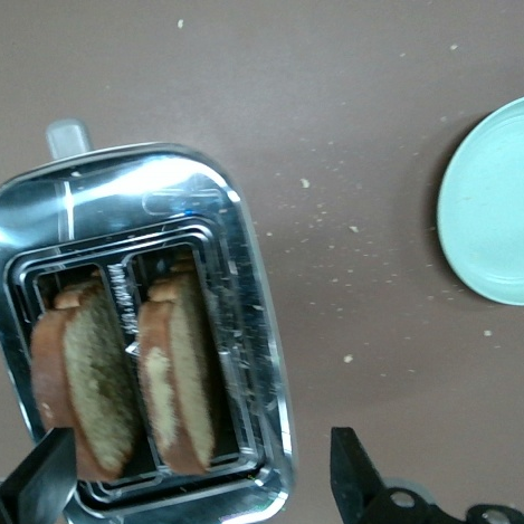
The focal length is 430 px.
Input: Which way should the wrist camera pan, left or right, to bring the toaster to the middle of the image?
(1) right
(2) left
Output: 2
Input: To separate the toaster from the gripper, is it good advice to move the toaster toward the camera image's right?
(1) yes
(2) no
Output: 2
